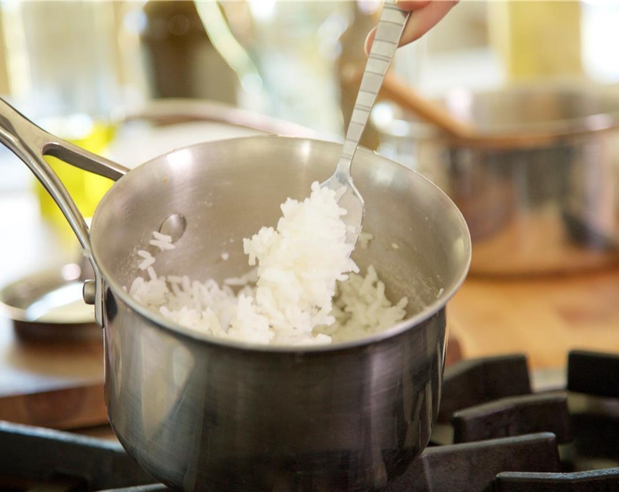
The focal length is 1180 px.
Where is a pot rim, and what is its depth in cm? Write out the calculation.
Location: (295, 348)
Edges: (103, 302), (465, 277)
Size in pixels = √((465 - 103)² + (302 - 277)²) = 363 px
Real size ≈ 15.5 cm
Distance from the camera = focal length · real size / size in pixels = 1180 · 15.5 / 363 = 50.4 cm
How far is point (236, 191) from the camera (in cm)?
63.6
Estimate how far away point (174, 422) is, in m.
0.528
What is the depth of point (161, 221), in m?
0.615
